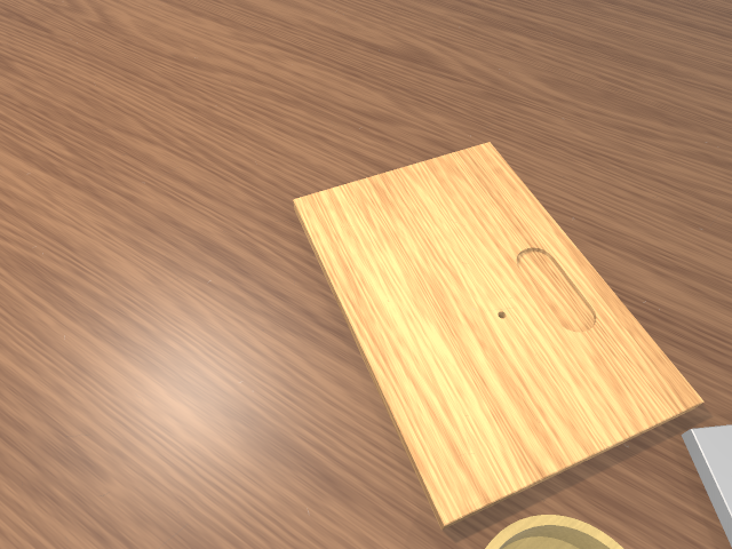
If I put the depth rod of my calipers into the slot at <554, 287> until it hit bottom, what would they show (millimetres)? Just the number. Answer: 3
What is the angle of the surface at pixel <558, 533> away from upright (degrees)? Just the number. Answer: 7
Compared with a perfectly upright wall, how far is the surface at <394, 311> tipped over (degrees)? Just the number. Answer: 90
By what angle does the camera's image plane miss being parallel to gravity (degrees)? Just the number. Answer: 55
